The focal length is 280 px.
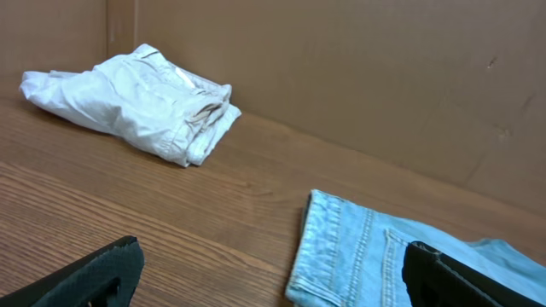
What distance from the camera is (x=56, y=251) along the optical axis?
0.25 m

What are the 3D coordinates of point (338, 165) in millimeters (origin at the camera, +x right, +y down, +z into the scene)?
(124, 22, 538)

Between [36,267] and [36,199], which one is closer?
[36,267]

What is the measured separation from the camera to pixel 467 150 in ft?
1.89

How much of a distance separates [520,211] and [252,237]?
0.62 metres

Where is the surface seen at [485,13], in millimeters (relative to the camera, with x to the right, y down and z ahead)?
(362, -241, 468)

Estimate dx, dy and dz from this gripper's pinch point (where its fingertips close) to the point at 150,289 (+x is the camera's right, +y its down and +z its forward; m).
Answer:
(-0.107, 0.085, 0.146)

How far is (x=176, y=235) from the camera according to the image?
29.7 centimetres

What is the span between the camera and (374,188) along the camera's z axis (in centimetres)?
50.0

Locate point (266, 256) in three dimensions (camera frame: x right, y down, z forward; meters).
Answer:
(-0.008, 0.113, 0.307)

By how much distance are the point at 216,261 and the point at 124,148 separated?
0.23 m

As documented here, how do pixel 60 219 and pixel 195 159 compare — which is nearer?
pixel 60 219

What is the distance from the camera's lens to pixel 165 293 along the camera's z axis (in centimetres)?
24.2

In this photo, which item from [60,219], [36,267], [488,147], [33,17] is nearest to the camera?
[36,267]

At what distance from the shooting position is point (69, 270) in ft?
0.22

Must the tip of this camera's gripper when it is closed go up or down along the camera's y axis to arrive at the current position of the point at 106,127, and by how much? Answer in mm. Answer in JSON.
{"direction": "up", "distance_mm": 74}

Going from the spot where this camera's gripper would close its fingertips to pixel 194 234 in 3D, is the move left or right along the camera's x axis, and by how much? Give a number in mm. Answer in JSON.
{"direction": "left", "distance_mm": 86}

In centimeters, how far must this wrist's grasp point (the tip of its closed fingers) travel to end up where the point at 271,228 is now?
25.8

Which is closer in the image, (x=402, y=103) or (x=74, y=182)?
(x=74, y=182)

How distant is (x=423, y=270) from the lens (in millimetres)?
84

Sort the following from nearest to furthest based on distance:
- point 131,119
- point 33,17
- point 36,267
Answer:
point 36,267
point 131,119
point 33,17

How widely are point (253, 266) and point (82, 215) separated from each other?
0.19 metres

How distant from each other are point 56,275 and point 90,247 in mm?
236

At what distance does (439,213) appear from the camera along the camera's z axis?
0.49 meters

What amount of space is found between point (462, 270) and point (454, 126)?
0.59m

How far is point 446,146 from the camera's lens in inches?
22.83

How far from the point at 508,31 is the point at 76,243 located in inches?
27.39
